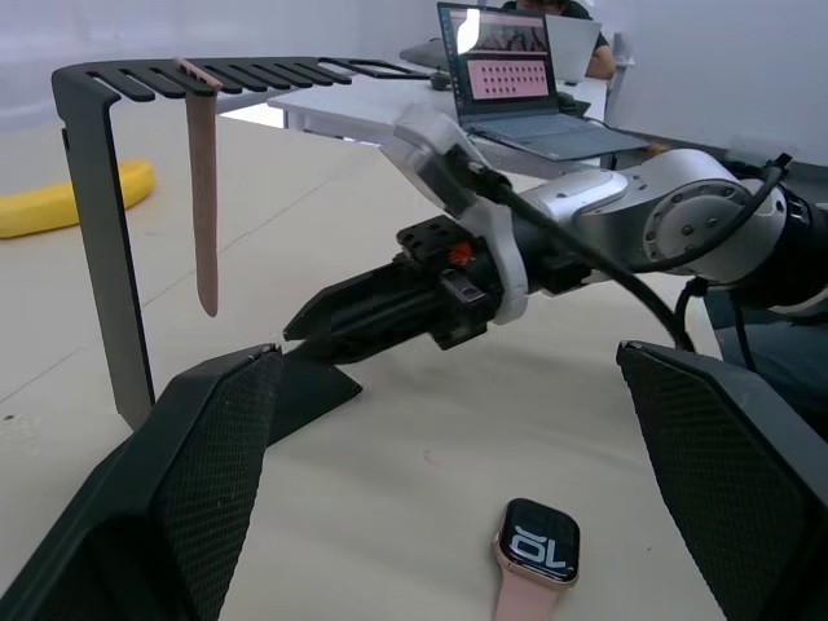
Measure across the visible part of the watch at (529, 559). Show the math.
Real span ≈ 3.5 cm
Edges: (497, 559), (578, 559)
Span in the image = 578 − 497 = 81 px
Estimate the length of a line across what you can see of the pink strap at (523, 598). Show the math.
Real span ≈ 2.2 cm
Edges: (500, 595), (554, 603)
Span in the image = √((554 − 500)² + (603 − 595)²) = 55 px
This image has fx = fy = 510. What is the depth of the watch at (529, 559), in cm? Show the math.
Distance = focal length × real span / span in the image = 510 × 3.5 / 81 = 22.0 cm
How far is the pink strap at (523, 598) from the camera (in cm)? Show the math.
Distance = focal length × real span / span in the image = 510 × 2.2 / 55 = 20.4 cm
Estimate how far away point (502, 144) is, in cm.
86.5
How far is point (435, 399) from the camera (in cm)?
30.3
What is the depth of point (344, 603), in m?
0.201
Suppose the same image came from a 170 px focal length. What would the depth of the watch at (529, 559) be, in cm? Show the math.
Distance = focal length × real span / span in the image = 170 × 3.5 / 81 = 7.3 cm
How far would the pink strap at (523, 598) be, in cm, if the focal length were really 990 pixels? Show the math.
Distance = focal length × real span / span in the image = 990 × 2.2 / 55 = 39.6 cm
